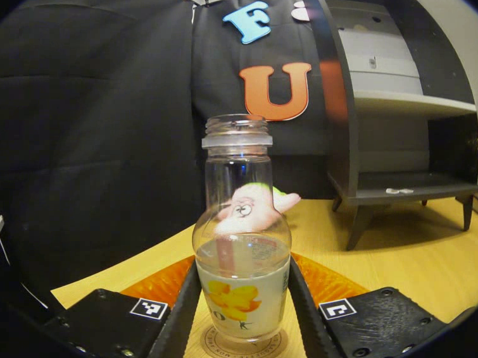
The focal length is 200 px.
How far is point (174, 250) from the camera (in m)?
0.380
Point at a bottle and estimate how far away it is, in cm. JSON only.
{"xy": [242, 235], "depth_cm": 9.9}
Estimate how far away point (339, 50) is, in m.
0.261
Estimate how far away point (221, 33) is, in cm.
79.5
